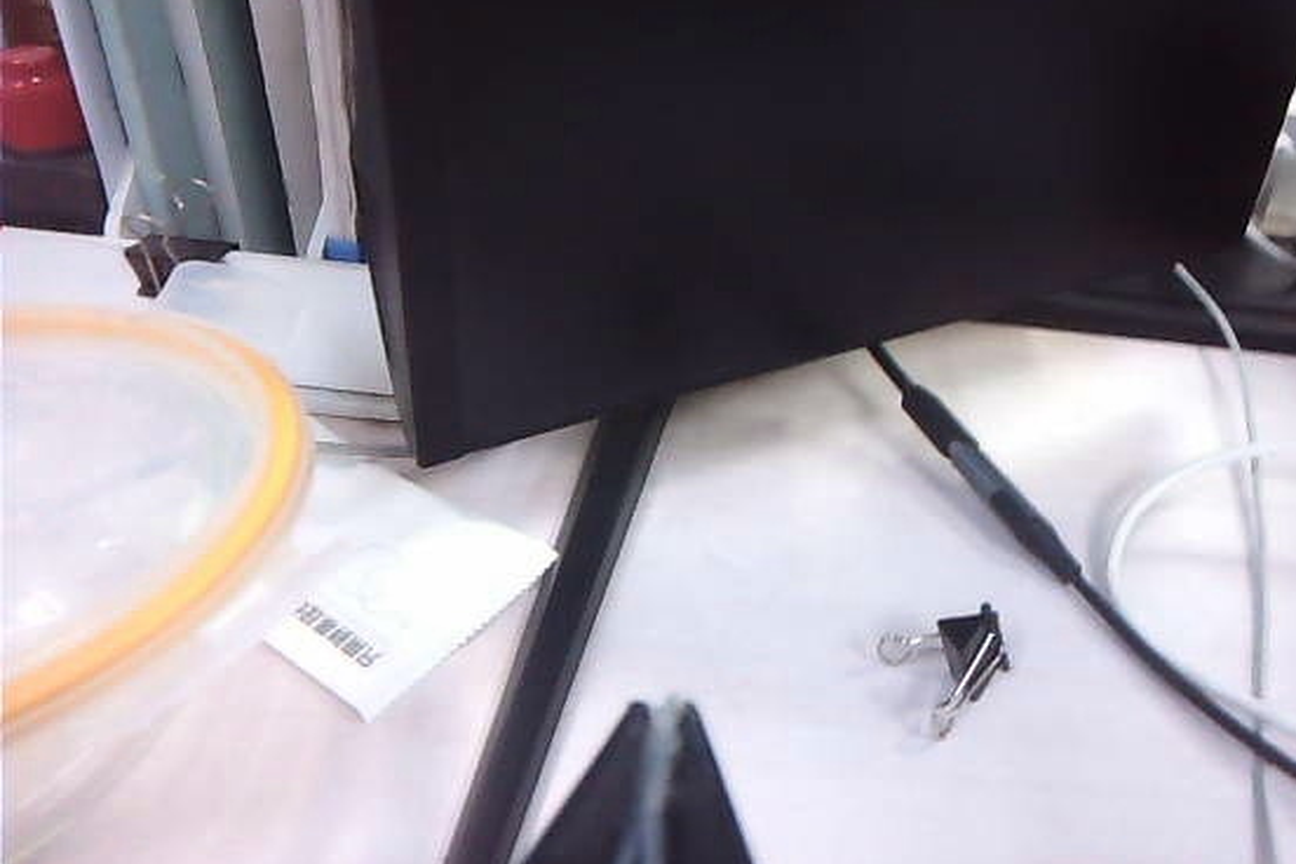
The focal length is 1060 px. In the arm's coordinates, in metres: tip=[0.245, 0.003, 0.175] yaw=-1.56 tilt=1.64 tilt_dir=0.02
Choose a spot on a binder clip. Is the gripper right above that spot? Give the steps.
Binder clip: pixel (973, 644)
Where the gripper would land: below the picture
Gap right in the picture ≈ 0.077 m
Gap up in the picture ≈ 0.160 m
Picture right, in the arm's axes = (cos(yaw), sin(yaw)) = (cos(-1.56), sin(-1.56)) = (0.011, -1.000)
Picture up, in the arm's axes = (-sin(yaw), cos(yaw)) = (1.000, 0.011)
Move = gap right × picture right + gap up × picture up = 0.077 × (0.011, -1.000) + 0.160 × (1.000, 0.011) = (0.161, -0.075) m
New position = tip + move = (0.245, 0.003) + (0.161, -0.075) = (0.406, -0.072) m
Distance to move = √(0.161² + (-0.075)²) = 0.178 m
Lined up (within 0.02 m)? 0.178 ≥ 0.02, so no
